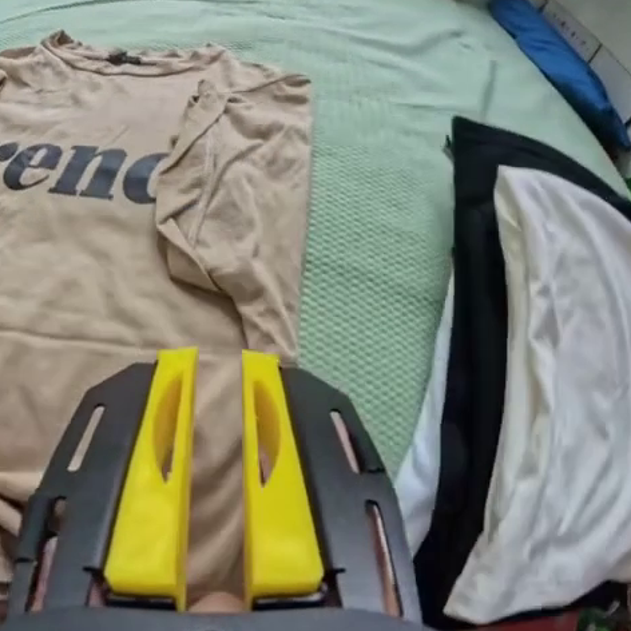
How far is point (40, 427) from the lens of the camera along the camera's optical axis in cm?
17.9

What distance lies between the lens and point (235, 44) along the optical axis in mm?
406

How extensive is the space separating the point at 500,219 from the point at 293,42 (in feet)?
1.29

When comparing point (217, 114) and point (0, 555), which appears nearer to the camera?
point (0, 555)

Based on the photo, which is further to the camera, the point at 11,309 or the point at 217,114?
the point at 217,114

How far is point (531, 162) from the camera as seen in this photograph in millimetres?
279

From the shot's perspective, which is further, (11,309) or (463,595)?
(11,309)

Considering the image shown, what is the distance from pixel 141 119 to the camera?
0.31 meters

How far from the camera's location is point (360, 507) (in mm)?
70

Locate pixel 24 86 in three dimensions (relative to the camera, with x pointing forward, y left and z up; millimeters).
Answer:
(293, 303, 277)

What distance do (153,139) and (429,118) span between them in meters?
0.33

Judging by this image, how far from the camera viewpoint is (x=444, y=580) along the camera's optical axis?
172mm

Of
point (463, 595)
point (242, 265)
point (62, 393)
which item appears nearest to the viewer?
point (463, 595)

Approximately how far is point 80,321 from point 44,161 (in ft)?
0.57

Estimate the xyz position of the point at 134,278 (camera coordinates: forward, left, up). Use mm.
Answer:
(238, 124, 29)

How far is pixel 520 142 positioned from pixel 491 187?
6.6 cm

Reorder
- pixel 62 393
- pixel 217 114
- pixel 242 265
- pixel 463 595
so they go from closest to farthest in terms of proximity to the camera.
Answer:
pixel 463 595 < pixel 62 393 < pixel 242 265 < pixel 217 114

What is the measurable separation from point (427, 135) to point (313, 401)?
16.09 inches

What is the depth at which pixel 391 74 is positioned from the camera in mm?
469

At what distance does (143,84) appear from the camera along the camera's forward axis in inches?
13.09

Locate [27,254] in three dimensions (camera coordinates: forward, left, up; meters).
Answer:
(0.224, 0.212, 0.054)

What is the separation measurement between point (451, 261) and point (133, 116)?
323 mm

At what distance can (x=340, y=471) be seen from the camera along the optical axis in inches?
3.05
